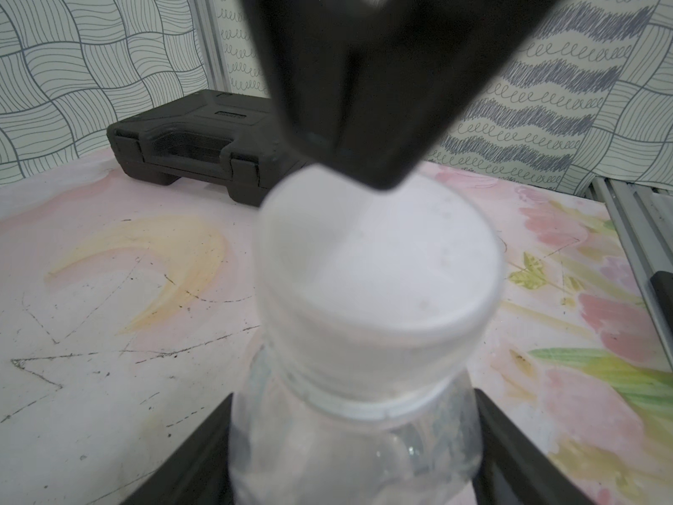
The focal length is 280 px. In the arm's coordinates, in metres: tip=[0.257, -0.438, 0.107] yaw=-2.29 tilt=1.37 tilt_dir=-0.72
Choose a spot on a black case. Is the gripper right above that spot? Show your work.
Black case: at (209, 137)
Going straight down, the gripper lands at: (355, 491)
Offset right in the picture ≈ -0.178 m
Offset up in the picture ≈ 0.305 m
Picture right, in the arm's axes = (cos(yaw), sin(yaw)) = (cos(-2.29), sin(-2.29)) = (-0.659, -0.752)
Picture up, in the arm's axes = (-sin(yaw), cos(yaw)) = (0.752, -0.659)
Move = offset right · picture right + offset up · picture up = -0.178 · (-0.659, -0.752) + 0.305 · (0.752, -0.659) = (0.347, -0.067) m
Target = tip + move = (0.257, -0.438) + (0.347, -0.067) = (0.604, -0.505) m
Length of the move = √(0.347² + (-0.067)²) = 0.353 m
Lined up (within 0.02 m)? 0.353 ≥ 0.02, so no
